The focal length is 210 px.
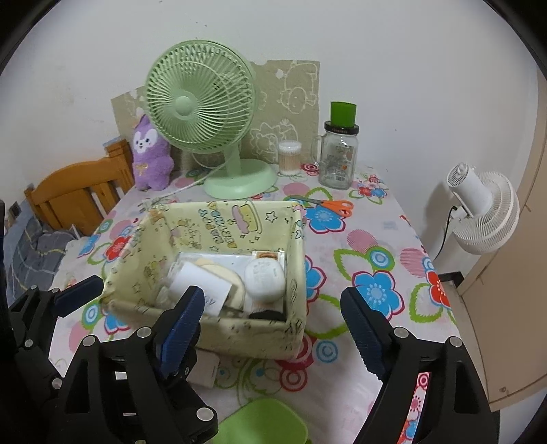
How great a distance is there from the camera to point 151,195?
1.577 ft

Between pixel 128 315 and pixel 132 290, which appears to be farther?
pixel 132 290

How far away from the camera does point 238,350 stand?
0.169 meters

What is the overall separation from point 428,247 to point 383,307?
2.561 feet

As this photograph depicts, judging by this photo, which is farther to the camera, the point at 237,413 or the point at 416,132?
the point at 416,132

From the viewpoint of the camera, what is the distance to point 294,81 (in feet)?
1.341

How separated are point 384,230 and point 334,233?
97 millimetres

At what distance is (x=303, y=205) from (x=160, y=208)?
25.9 cm

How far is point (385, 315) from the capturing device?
226 mm

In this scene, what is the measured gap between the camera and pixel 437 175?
0.535 metres

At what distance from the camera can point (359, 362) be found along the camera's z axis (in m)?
0.187

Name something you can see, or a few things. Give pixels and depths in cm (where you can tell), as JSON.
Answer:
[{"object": "white fan", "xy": [479, 208]}, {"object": "yellow cartoon-print fabric basket", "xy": [212, 225], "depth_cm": 26.6}, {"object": "white oval case", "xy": [265, 278], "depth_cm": 22.3}]

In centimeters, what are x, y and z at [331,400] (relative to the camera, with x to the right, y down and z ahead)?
(6.1, 17.1, 15.9)

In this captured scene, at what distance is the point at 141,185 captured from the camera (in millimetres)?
487

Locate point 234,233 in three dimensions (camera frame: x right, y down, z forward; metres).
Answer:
(-0.048, -0.001, 0.270)

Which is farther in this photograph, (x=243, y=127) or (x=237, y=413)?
(x=243, y=127)

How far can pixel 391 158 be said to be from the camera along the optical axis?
523 mm

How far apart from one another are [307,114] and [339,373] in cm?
53.4
